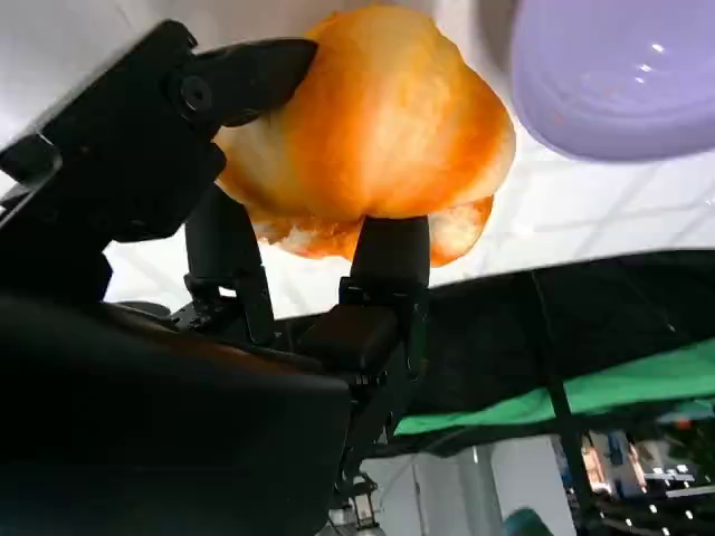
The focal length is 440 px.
| less depth (the spot at (564, 103) vs the spot at (40, 28)) | spot at (40, 28) |
| extra depth of the spot at (506, 355) over the plate near (615, 78) (m) | 0.502 |
| distance the spot at (40, 28) to the plate near (615, 78) (m) | 0.225 |
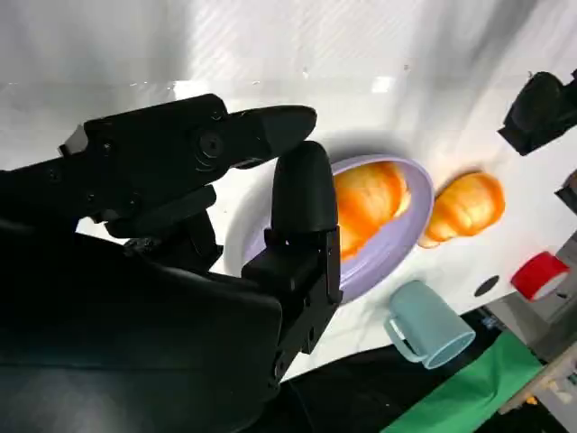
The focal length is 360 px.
| less depth (the plate near (397, 244) vs the spot at (458, 292)) | plate near (397, 244) |
| extra depth of the mug near (431, 326) over the spot at (141, 67) (m) | 0.267 |
| distance the plate near (397, 244) to the mug near (431, 326) (m) | 0.144 |
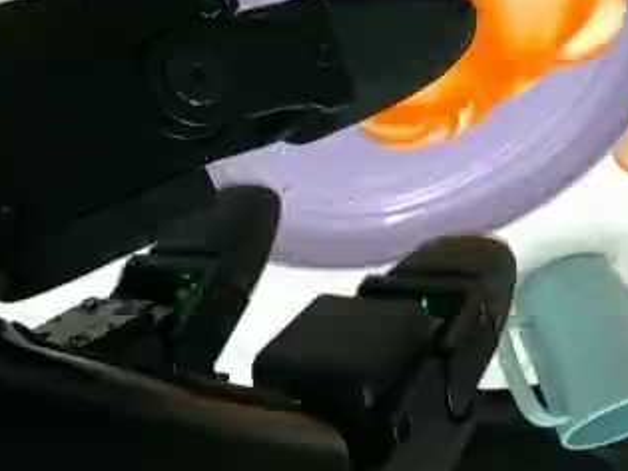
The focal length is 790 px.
| less depth (the spot at (513, 134) vs the spot at (495, 86)) | spot at (495, 86) |
| extra depth of the spot at (537, 276) over the spot at (405, 182) (m) | 0.113 |
| distance the spot at (495, 86) to the spot at (325, 154) (m) | 0.089 |
